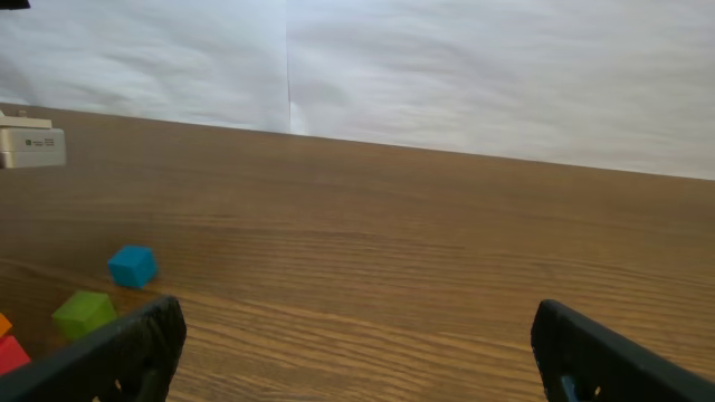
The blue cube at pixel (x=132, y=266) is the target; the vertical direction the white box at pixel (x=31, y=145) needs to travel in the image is down.
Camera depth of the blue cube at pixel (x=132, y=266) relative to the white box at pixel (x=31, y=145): farther.
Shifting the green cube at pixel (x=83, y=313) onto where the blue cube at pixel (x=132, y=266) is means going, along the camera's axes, 0.007 m right, 0.027 m up and 0.049 m forward.
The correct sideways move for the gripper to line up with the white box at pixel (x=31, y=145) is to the left.
